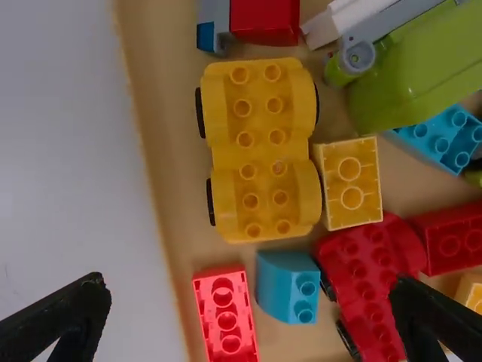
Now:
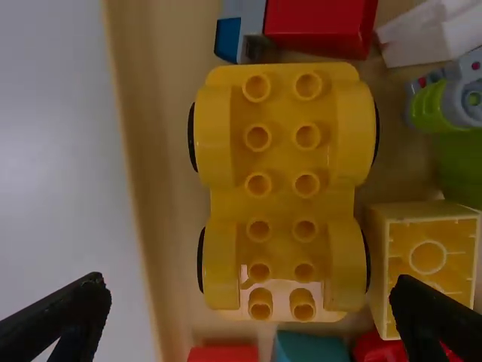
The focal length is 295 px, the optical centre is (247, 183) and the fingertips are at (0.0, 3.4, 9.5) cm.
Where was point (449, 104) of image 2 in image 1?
[342, 62]
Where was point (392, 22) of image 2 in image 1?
[310, 20]
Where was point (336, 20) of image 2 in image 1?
[275, 19]
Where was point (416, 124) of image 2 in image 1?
[332, 82]
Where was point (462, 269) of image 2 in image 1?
[371, 176]
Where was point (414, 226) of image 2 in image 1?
[338, 147]
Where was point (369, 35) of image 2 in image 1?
[297, 29]
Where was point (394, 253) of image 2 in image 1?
[328, 169]
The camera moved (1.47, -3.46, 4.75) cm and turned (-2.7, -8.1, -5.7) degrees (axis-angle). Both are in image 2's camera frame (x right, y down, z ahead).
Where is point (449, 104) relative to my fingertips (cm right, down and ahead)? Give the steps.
Match in image 1: (342, 62)
Lens distortion: small
Corrected for the turn = (342, 62) rotated by (2.7, 8.1, 5.7) degrees = (407, 50)
Parallax in y = 50 - 104 = -54 px
Pixels from centre = 50 - 183 = -133 px
Depth = (focal length · move down - pixels from centre · move ahead) / parallax = (295 · (-3.46) - (-133) · 4.75) / (-54) = (-1020.7 - (-631.75)) / (-54) = -388.95 / (-54) = 7.2 cm
Right of the camera = (x - centre x) · depth / focal length = (449 - 247) · 7.2 / 295 = 4.9 cm
Down from the camera = (y - centre y) · depth / focal length = (104 - 183) · 7.2 / 295 = -1.9 cm
Offset = (right, down, depth) - fingertips = (4.9, -1.9, 7.2) - (0.0, 3.4, 9.5) = (4.9, -5.3, -2.3) cm
Between the fingers? no
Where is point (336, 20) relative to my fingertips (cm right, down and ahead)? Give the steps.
Match in image 1: (275, 19)
Lens distortion: small
Corrected for the turn = (275, 19) rotated by (2.7, 8.1, 5.7) degrees = (337, 1)
Parallax in y = 1 - 20 = -19 px
Pixels from centre = 1 - 183 = -182 px
Depth = (focal length · move down - pixels from centre · move ahead) / parallax = (295 · (-3.46) - (-182) · 4.75) / (-19) = (-1020.7 - (-864.5)) / (-19) = -156.2 / (-19) = 8.2 cm
Right of the camera = (x - centre x) · depth / focal length = (336 - 247) · 8.2 / 295 = 2.5 cm
Down from the camera = (y - centre y) · depth / focal length = (20 - 183) · 8.2 / 295 = -4.5 cm
Offset = (right, down, depth) - fingertips = (2.5, -4.5, 8.2) - (0.0, 3.4, 9.5) = (2.5, -7.9, -1.3) cm
Between the fingers? no
